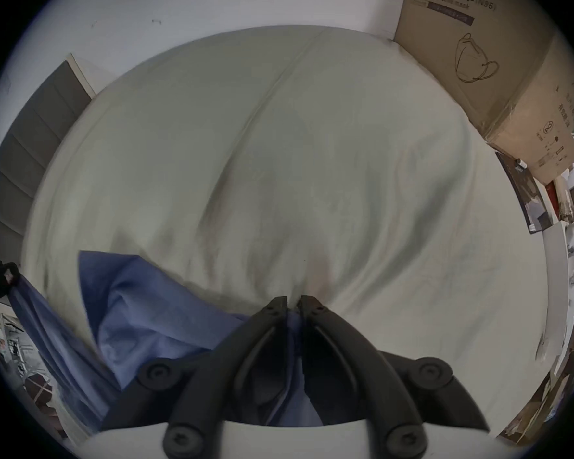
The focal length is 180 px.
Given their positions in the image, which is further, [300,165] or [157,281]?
[300,165]

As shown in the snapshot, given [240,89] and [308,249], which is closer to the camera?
[308,249]

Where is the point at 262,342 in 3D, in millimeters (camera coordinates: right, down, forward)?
(-11, 48, 69)

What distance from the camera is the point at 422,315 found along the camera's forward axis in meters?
0.105

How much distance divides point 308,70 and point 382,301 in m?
0.308

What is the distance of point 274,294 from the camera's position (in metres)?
0.118

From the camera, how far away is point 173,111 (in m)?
0.192

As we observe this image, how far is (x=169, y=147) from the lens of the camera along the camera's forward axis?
0.166 metres

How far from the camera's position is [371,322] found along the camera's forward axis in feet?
0.352

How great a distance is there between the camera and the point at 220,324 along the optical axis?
10.4 cm

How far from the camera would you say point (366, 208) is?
0.133 meters

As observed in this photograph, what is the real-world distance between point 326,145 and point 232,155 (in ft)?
0.283

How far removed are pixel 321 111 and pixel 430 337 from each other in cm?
23.6

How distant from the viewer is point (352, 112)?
170mm

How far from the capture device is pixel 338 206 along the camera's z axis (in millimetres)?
135

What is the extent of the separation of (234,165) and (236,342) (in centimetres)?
13.6

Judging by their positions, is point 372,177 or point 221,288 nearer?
point 221,288

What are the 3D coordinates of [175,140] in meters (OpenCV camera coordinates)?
(-0.128, -0.099, 0.169)

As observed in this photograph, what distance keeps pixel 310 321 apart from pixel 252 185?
0.108 m

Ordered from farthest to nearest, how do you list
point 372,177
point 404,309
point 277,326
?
point 372,177 > point 404,309 > point 277,326

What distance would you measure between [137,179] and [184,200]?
0.274 ft

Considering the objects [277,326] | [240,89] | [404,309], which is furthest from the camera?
[240,89]

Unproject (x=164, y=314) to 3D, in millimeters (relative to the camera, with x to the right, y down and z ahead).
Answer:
(-86, 60, 102)
